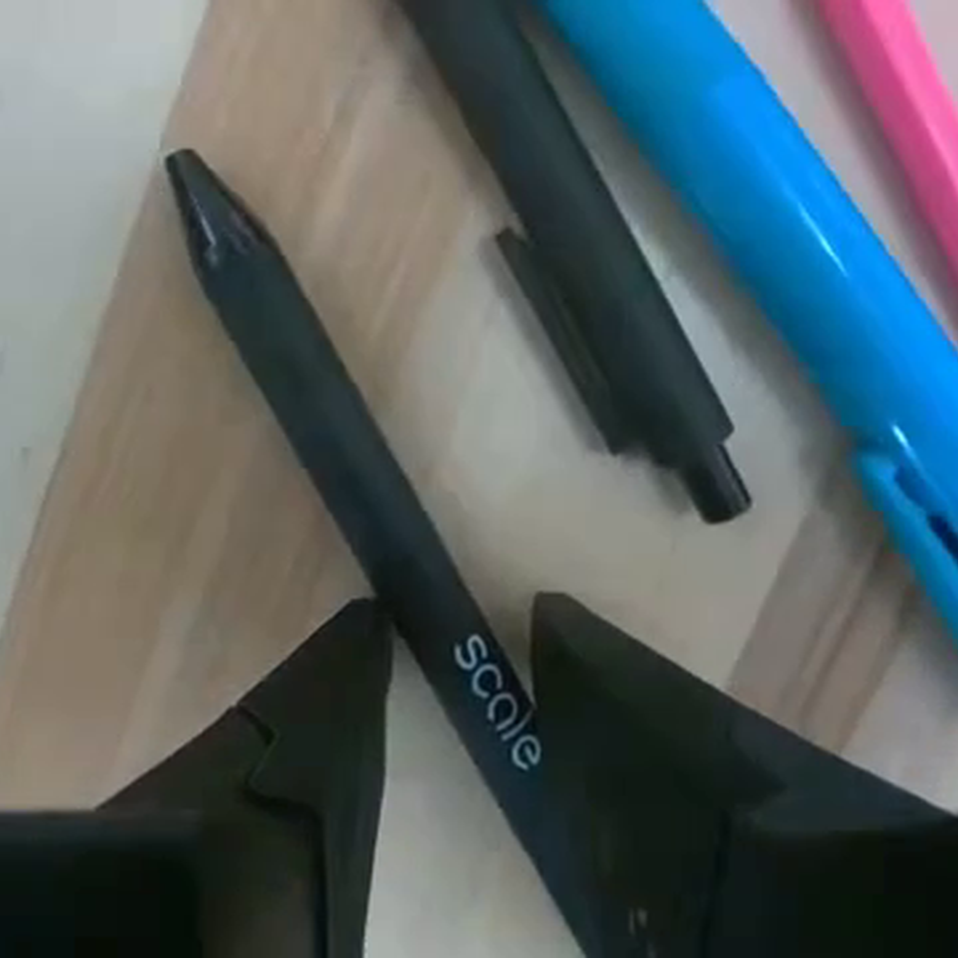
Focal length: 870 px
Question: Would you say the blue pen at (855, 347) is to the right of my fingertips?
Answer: Yes

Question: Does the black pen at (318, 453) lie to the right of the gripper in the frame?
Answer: No

